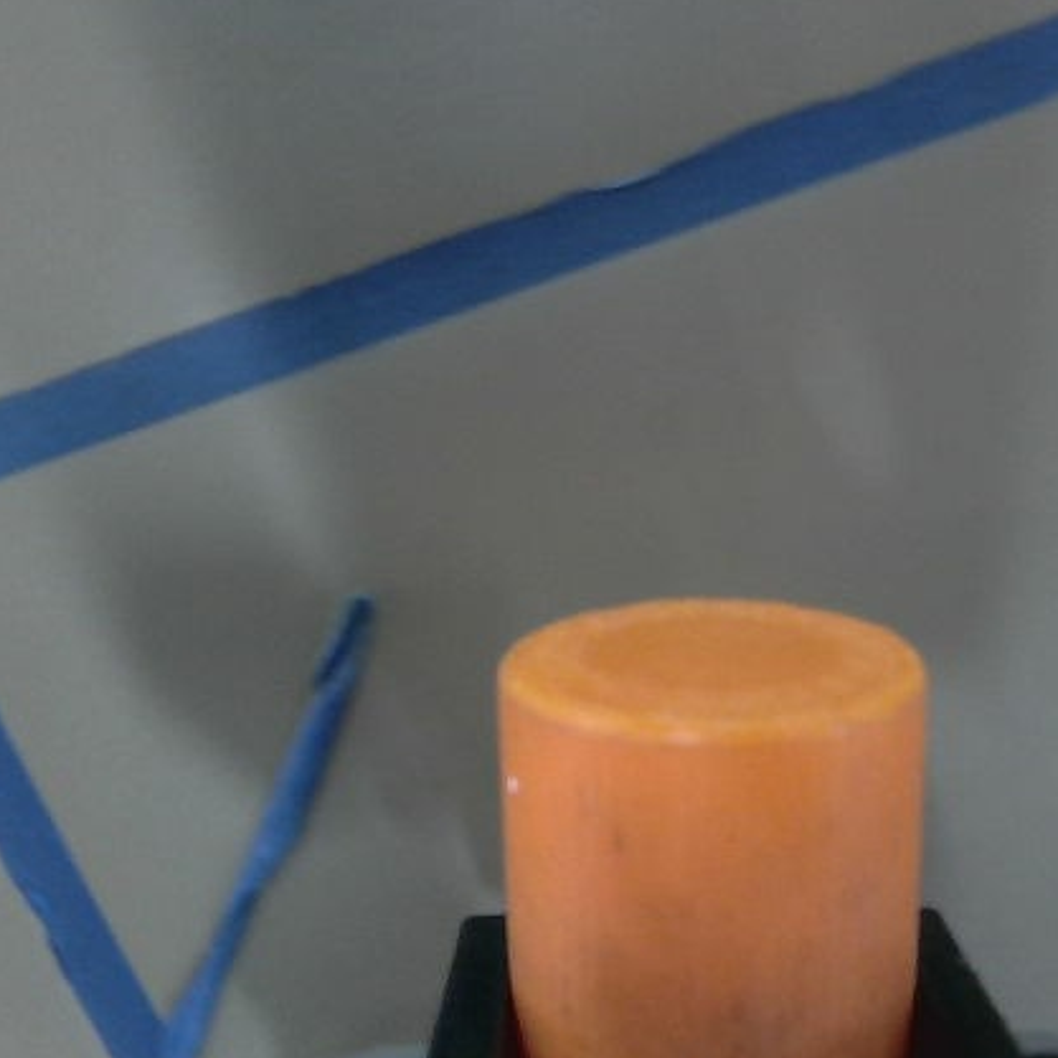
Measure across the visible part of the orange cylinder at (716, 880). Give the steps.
Real size ≈ 4.1 cm
Endpoints: (508, 880), (917, 880)
Size in pixels = 917 - 508 = 409 px
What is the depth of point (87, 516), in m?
0.187
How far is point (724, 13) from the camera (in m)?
0.174
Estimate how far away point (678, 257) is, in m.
0.182
